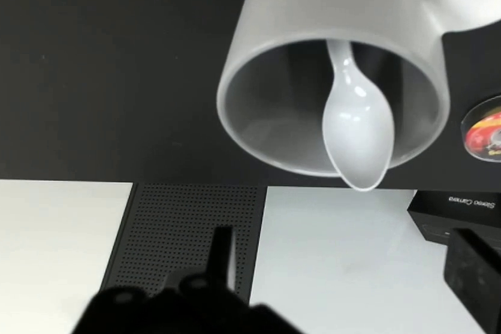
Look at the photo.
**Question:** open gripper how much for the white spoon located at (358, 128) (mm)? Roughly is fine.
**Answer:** It's about 30 mm across.

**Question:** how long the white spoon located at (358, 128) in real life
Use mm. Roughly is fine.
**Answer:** Probably 49 mm.

